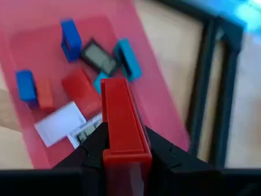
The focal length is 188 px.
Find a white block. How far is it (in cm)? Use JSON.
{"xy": [60, 123], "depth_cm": 25.1}
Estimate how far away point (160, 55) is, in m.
0.333
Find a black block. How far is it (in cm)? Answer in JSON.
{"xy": [97, 53], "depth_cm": 28.7}
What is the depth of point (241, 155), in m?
0.328
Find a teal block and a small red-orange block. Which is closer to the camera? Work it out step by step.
Teal block: at (127, 59), depth ~ 27.6 cm
Small red-orange block: at (45, 92), depth ~ 23.2 cm
Comparison: 23.2 < 27.6
Closer to the camera: small red-orange block
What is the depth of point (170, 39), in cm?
34.3
